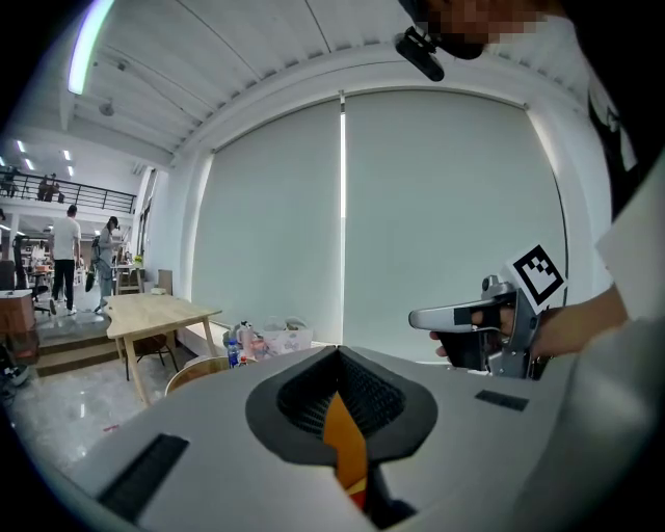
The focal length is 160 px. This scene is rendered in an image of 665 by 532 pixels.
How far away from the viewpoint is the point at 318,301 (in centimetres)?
106.0

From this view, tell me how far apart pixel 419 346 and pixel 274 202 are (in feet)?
4.800

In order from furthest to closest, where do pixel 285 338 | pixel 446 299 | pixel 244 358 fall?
pixel 285 338
pixel 446 299
pixel 244 358

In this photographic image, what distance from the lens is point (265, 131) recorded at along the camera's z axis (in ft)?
4.018

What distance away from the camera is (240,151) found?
1.327 metres

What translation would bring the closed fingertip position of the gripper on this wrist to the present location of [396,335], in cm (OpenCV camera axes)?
(37.5, 36.5, 78.0)

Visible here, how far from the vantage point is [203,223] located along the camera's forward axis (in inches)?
58.74

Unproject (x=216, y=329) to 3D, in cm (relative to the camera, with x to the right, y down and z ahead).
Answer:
(-126.9, 67.3, 139.2)

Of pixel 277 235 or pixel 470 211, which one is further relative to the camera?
pixel 277 235

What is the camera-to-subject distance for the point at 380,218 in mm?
918

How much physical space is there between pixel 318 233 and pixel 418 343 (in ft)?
3.157

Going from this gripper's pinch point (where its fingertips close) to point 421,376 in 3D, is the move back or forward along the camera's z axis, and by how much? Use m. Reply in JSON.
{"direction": "back", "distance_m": 0.047}

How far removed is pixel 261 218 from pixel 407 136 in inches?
50.31

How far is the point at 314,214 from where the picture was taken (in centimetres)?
105.7

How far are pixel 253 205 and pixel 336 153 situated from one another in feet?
2.685

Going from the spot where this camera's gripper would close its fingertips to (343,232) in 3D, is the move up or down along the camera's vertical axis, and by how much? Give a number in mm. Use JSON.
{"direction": "up", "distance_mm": 281}

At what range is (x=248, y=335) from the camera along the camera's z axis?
1.014 m

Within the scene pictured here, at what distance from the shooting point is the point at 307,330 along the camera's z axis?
1.110 metres

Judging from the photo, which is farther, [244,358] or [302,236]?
[302,236]

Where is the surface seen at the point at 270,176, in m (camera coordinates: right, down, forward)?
(-0.547, -0.786, 1.180)

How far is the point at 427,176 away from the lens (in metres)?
0.821

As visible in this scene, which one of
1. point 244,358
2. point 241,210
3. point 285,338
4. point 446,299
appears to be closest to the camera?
point 244,358

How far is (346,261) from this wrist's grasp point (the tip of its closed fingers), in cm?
88.0

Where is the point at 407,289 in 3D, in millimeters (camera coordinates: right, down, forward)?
(433, 129, 872)

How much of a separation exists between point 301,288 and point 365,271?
0.460m

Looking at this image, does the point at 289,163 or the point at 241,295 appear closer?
the point at 289,163

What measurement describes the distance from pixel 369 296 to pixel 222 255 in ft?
4.647
